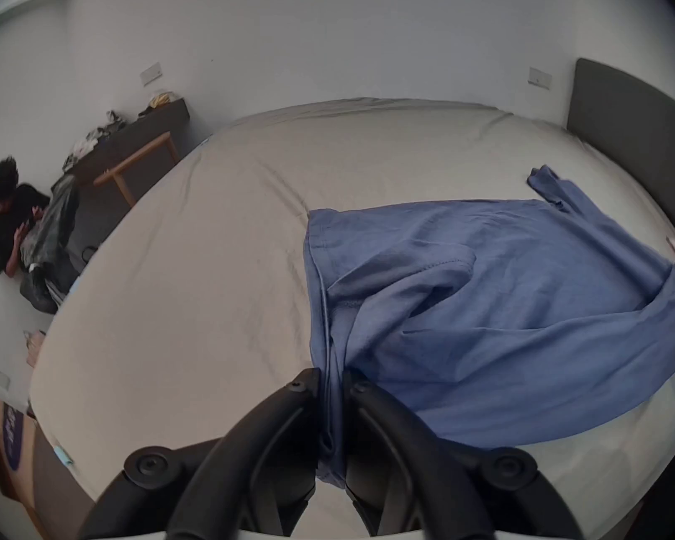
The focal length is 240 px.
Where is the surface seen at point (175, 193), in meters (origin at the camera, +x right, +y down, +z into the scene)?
(-0.443, -0.211, 0.533)

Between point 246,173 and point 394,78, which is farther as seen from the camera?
point 394,78

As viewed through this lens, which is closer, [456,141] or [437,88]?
[456,141]

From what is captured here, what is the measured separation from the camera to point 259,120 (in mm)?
936

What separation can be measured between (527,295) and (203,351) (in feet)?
1.19

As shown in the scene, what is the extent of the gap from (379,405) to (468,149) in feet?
2.13

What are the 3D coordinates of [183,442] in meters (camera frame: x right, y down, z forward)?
(-0.157, 0.178, 0.167)

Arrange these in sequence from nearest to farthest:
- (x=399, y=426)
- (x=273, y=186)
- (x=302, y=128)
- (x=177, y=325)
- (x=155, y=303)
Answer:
(x=399, y=426)
(x=177, y=325)
(x=155, y=303)
(x=273, y=186)
(x=302, y=128)

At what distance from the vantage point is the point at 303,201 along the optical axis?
40.1 centimetres

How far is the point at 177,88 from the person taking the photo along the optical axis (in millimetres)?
891

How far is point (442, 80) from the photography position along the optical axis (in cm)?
85.6

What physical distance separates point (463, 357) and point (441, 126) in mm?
754

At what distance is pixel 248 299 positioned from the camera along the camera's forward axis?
278mm

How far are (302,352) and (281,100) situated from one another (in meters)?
1.27

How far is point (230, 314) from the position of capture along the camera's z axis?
0.27 m

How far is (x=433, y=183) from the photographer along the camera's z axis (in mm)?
405

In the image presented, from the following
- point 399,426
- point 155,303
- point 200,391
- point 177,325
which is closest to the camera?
point 399,426

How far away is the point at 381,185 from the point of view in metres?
0.41

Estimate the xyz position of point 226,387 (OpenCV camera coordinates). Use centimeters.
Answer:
(-11.4, 12.1, 20.9)

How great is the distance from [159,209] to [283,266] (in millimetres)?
454

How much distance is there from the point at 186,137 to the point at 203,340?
1519 millimetres

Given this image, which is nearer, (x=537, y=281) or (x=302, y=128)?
(x=537, y=281)

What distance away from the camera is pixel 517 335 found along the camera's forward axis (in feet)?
0.56
